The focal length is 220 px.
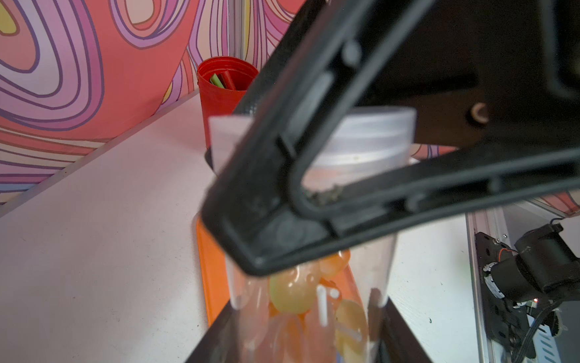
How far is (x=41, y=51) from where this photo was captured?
32.7 centimetres

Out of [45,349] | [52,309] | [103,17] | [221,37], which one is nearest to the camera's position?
[45,349]

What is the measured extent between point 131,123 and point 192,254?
330 millimetres

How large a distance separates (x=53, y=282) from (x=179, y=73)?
45.4 cm

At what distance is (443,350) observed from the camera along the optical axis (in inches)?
12.50

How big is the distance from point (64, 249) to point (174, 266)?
14.7 centimetres

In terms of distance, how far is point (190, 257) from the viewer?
1.092ft

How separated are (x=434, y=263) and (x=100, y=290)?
20.61 inches

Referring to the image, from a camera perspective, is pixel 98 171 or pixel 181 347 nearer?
pixel 181 347

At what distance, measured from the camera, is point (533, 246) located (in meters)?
0.324

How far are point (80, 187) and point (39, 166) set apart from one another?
7.5 cm

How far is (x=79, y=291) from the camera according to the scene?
285 mm

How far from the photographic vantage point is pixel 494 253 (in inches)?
16.95

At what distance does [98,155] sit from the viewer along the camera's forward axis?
0.430 metres

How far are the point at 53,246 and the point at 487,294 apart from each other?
0.679m

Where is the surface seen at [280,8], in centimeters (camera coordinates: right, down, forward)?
(-2.5, -41.6, 57.6)

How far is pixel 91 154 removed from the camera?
16.93 inches

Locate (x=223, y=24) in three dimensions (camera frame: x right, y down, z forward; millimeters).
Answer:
(-182, -402, 616)

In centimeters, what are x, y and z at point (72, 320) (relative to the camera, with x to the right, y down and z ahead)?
(-25.7, 15.4, 26.6)

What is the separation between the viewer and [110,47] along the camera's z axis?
0.401 metres

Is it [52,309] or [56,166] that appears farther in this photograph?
[56,166]

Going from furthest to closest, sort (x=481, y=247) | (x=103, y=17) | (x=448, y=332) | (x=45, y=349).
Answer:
1. (x=481, y=247)
2. (x=103, y=17)
3. (x=448, y=332)
4. (x=45, y=349)
